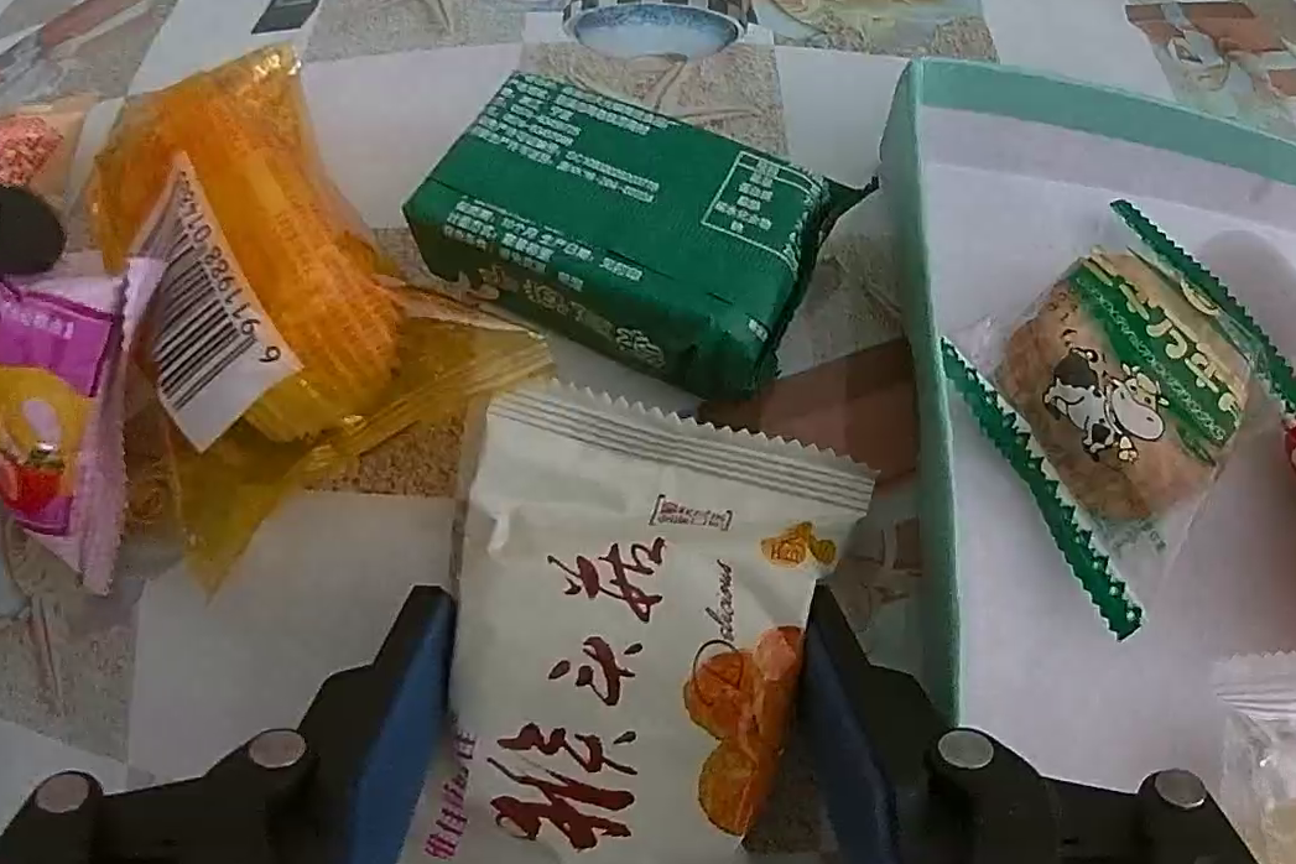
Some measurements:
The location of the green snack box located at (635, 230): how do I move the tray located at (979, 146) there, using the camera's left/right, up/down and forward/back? Left 7.9 centimetres, down 2.8 centimetres, back 2.3 centimetres
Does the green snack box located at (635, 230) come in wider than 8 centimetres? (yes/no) No
